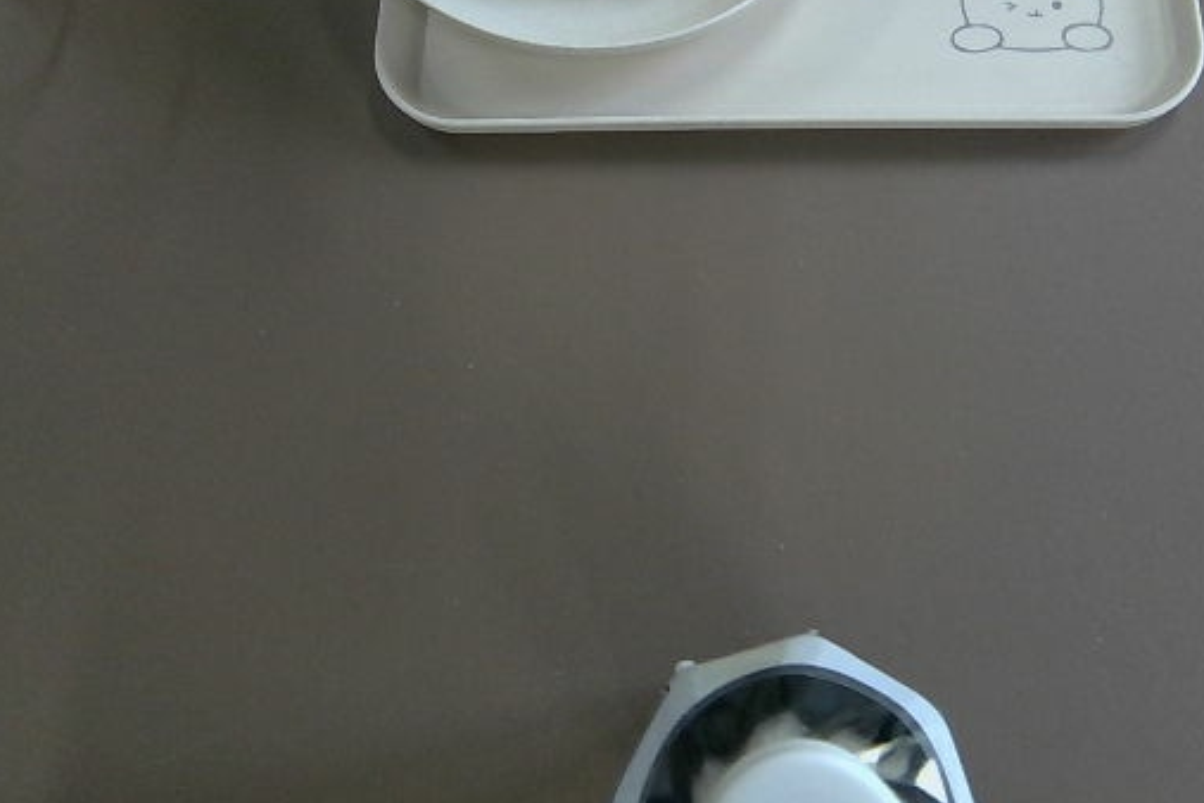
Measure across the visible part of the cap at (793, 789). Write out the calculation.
True span ≈ 3.2 cm
Opposite edges: (711, 789), (894, 789)
Span in pixels = 894 - 711 = 183 px
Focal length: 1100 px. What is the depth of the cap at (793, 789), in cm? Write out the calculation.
Depth = focal length × true span / span in pixels = 1100 × 3.2 / 183 = 19.2 cm
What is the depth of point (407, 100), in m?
0.413
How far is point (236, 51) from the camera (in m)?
0.433
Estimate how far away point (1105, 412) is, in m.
0.371
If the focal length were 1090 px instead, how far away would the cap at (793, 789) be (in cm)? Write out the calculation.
Depth = focal length × true span / span in pixels = 1090 × 3.2 / 183 = 19.1 cm
